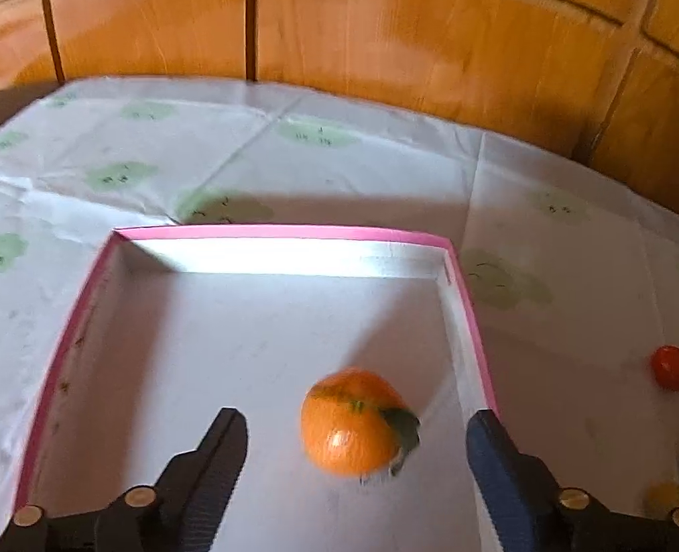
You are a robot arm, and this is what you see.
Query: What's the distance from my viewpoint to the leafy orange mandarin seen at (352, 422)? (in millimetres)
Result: around 135 millimetres
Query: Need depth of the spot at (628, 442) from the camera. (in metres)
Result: around 0.168 metres
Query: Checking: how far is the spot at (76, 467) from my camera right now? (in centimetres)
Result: around 13.9 centimetres
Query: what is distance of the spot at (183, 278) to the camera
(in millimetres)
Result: around 217 millimetres
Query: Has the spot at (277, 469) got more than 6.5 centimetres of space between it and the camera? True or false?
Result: true
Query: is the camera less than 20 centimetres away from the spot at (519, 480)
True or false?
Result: true
